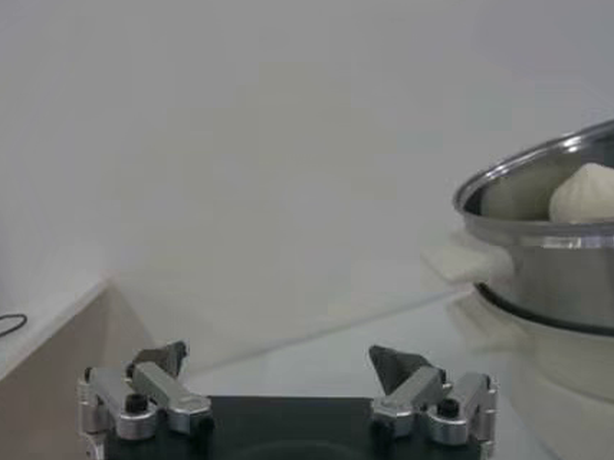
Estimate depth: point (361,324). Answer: Looks like 752 millimeters.
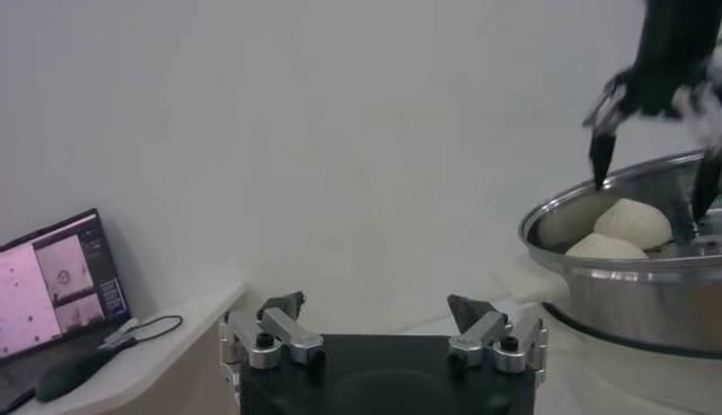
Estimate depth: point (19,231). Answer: Looks like 807 millimeters.
